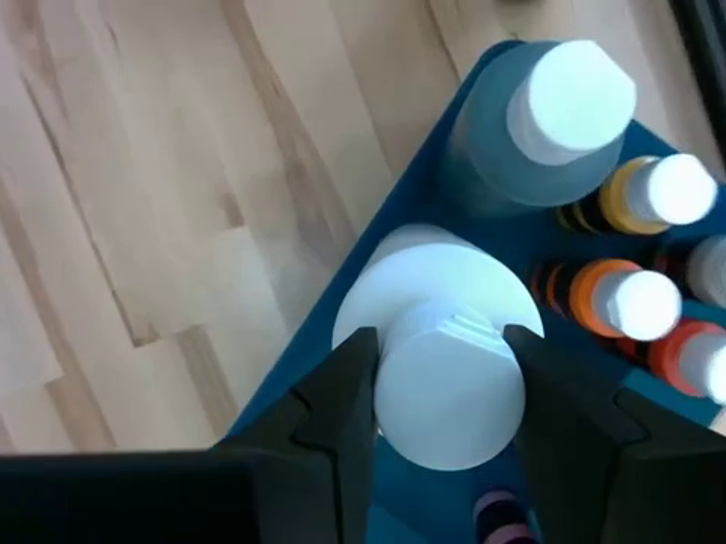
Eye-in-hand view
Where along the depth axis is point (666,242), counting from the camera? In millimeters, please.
It's roughly 239 mm from the lens.
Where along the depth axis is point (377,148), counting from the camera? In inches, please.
I'd say 11.1 in.
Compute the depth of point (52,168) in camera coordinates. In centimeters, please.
About 29.4 cm.
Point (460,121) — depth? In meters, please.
Approximately 0.163 m.
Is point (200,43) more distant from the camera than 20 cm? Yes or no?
yes
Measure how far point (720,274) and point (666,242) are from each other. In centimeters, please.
My estimate is 4.7 cm.
